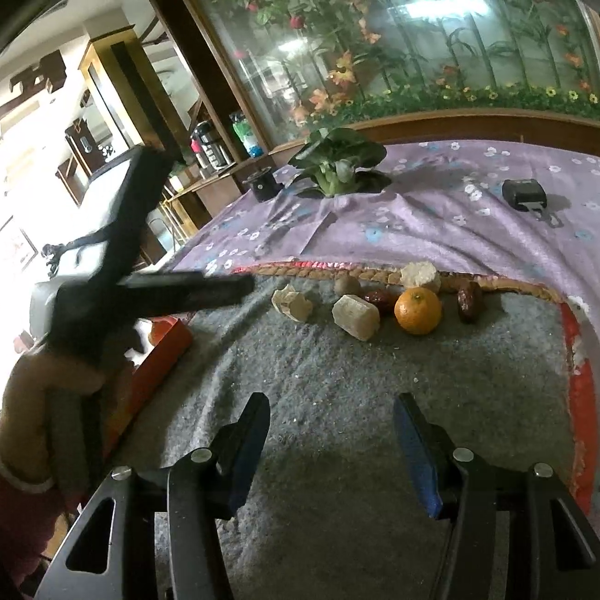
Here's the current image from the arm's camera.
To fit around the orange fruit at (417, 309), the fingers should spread 1.3 in.
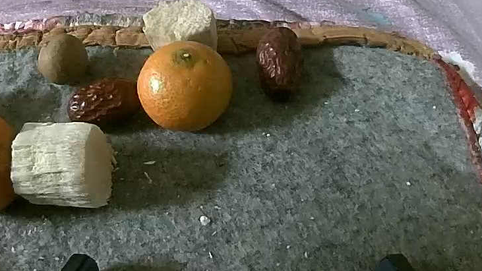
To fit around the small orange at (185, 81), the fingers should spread 1.3 in.
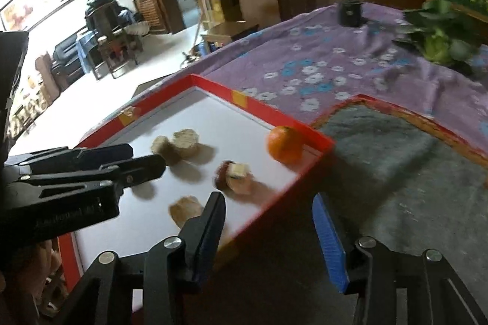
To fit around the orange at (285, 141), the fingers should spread 1.3 in.
